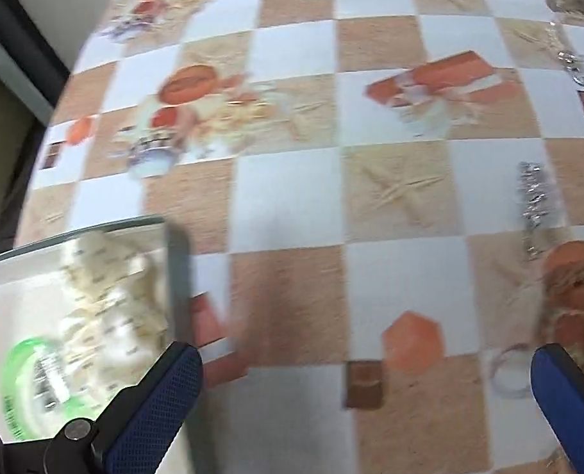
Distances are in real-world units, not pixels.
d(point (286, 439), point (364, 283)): 91 millimetres.
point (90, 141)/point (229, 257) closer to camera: Point (229, 257).
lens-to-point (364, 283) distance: 202 millimetres.
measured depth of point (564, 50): 232 millimetres.
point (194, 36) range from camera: 305 millimetres.
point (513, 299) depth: 181 millimetres.
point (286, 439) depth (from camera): 181 millimetres.
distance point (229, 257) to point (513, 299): 158 millimetres.
